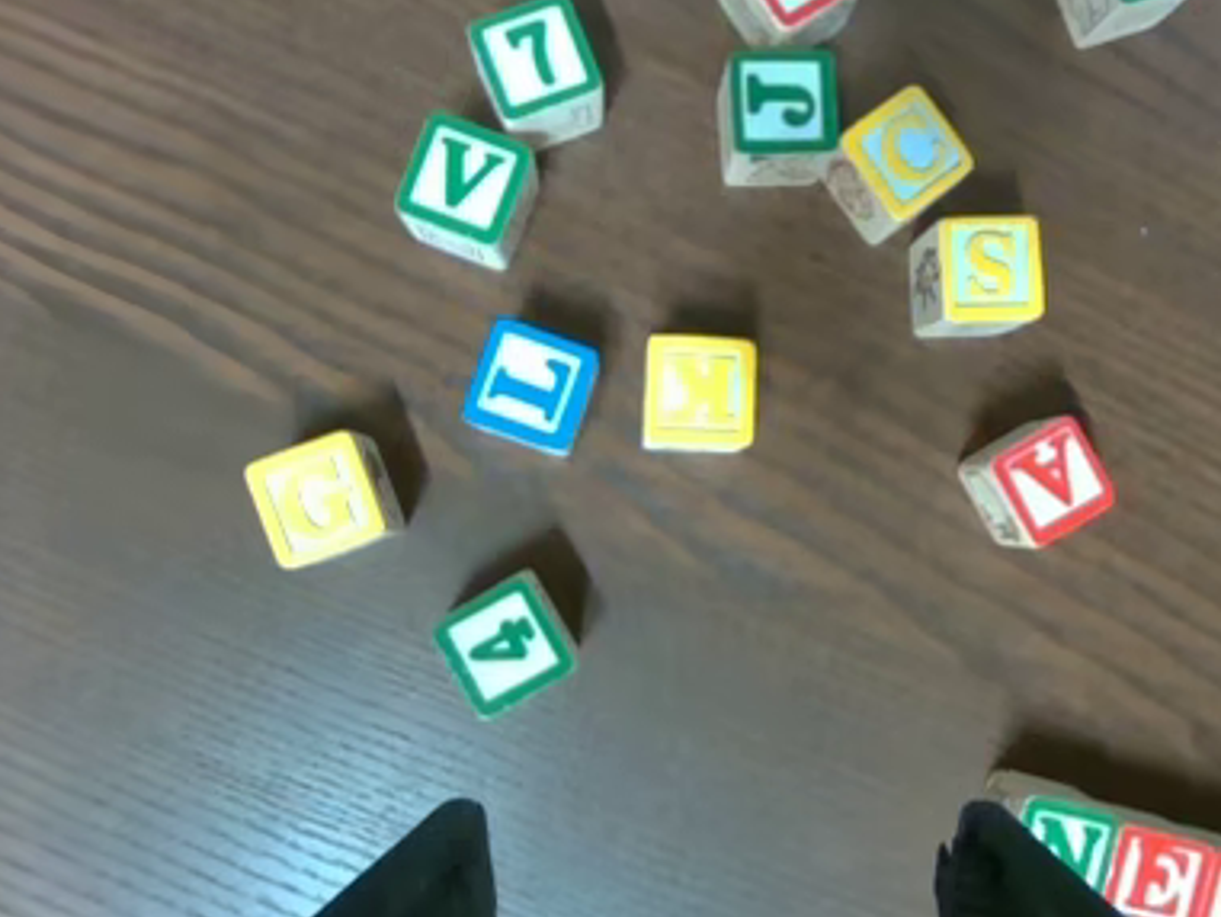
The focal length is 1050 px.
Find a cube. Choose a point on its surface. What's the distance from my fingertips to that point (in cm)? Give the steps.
Where the fingertips would meet: at (698, 863), depth ~ 9.5 cm
Cube: at (1043, 479), depth ~ 29.9 cm
Forward = object depth - fingertip depth = 29.9 - 9.5 = 20.4 cm
Right of the fingertips ~ 9.7 cm
Down from the fingertips ~ -3.8 cm
Straight-line distance = sqrt(forward**2 + right**2 + down**2) = sqrt(20.4**2 + 9.7**2 + (-3.8)**2) = 22.9 cm
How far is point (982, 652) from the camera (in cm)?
32.8
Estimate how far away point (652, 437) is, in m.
0.29
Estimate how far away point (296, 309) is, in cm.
30.9
